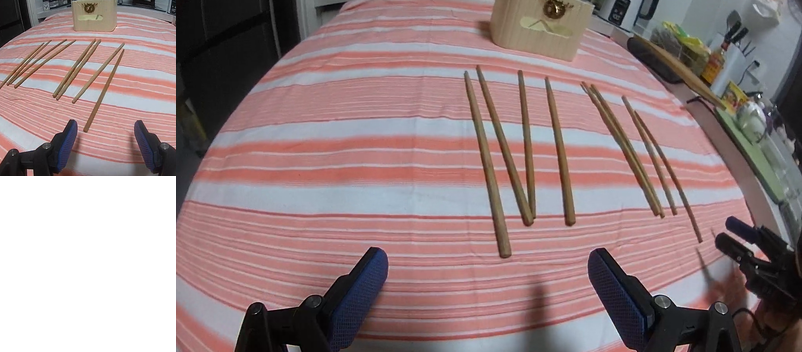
(1) What distance separates point (175, 75) from the camera?
Solution: 8.1 in
(2) Where along the depth axis is point (85, 97), counting from the camera?
Solution: 7.6 in
(3) what is distance of point (145, 56) to the camera
Solution: 10.4 in
(4) As seen in the photo, which lies farther from the camera: point (76, 32) or point (52, 83)?
Solution: Point (76, 32)
